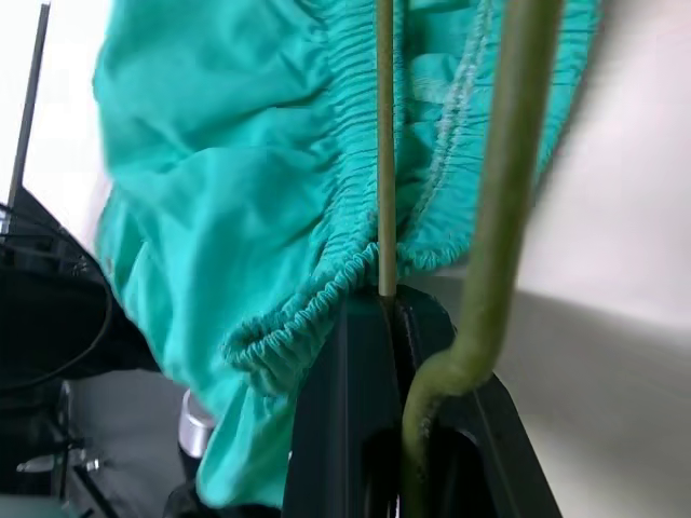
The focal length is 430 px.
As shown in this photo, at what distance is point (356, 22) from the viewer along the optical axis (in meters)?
0.11

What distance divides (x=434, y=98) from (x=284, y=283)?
6.0 cm

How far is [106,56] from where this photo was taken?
6.19 inches

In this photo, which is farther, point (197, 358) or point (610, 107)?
point (197, 358)

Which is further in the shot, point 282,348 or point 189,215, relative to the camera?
point 189,215

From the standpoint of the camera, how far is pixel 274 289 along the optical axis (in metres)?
0.12

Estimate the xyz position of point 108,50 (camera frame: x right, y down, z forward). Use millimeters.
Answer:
(-86, -78, 157)

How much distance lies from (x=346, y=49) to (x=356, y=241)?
5.5cm

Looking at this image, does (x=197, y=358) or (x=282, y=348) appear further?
(x=197, y=358)

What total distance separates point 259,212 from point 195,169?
1.10 inches

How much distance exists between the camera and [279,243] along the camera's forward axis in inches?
4.63

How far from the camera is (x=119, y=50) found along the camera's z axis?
0.506ft

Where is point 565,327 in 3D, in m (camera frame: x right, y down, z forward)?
(0.051, 0.016, 0.097)

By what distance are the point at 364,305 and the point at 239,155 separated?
0.07 meters

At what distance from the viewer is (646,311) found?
0.09 metres

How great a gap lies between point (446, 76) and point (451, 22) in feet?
0.05

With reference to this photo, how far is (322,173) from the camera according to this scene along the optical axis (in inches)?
4.59

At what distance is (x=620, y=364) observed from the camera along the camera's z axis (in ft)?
0.30

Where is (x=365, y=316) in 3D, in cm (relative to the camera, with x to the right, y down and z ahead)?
(0.4, 1.0, 7.2)

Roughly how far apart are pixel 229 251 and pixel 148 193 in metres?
0.05

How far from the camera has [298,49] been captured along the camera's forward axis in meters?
0.12
